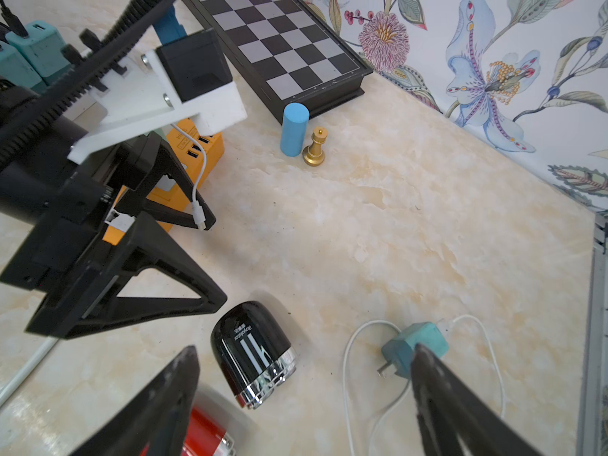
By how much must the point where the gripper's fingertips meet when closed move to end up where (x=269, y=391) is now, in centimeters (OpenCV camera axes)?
(-2.8, 7.2, 10.9)

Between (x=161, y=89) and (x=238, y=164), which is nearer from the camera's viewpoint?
(x=161, y=89)

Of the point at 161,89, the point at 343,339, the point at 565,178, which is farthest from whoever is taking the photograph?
the point at 565,178

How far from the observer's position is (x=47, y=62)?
0.874ft

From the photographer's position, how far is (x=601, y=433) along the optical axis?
0.268 m

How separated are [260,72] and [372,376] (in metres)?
0.362

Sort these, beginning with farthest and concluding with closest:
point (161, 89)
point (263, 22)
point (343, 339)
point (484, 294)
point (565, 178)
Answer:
point (565, 178), point (263, 22), point (484, 294), point (343, 339), point (161, 89)

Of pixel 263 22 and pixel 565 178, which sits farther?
pixel 565 178

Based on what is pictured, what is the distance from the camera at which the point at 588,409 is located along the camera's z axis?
270mm

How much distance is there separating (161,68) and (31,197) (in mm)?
82

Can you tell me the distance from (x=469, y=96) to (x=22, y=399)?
620mm

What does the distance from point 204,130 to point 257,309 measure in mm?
149

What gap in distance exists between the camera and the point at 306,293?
0.885ft

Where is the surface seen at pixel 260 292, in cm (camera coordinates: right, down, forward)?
(-4.5, 6.1, 26.3)

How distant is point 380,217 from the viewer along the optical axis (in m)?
0.323

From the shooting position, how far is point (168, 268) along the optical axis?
125mm

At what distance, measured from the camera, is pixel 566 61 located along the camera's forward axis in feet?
1.042

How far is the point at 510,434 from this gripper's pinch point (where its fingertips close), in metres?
0.060

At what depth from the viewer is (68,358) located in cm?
21.6

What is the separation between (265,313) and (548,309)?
0.340 meters

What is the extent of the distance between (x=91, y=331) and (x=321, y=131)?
26.4cm

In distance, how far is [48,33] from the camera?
258 mm

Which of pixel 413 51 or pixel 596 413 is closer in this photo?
pixel 596 413

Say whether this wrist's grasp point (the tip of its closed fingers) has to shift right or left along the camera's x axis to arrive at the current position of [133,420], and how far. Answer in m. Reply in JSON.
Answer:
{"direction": "left", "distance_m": 0.044}

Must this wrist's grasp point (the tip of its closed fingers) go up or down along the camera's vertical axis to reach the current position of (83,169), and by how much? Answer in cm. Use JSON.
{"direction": "up", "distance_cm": 7.3}

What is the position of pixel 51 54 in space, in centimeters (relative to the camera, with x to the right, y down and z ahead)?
(-27.0, -17.2, 26.6)

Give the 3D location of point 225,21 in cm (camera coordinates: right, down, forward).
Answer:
(-11.6, -28.5, 36.9)
